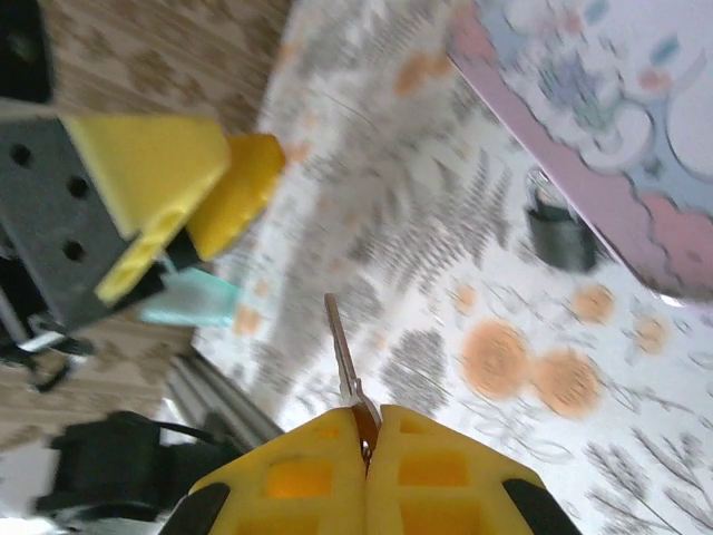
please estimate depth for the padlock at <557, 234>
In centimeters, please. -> Roughly 19.2 cm.
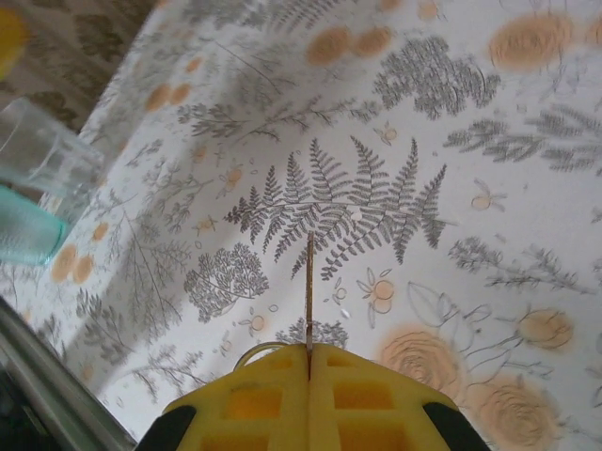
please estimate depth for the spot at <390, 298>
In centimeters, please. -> Roughly 19.1 cm.
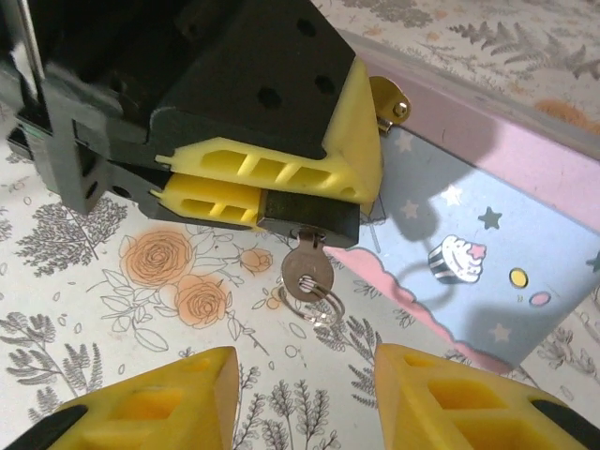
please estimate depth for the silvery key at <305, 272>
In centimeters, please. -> Roughly 10.6 cm.
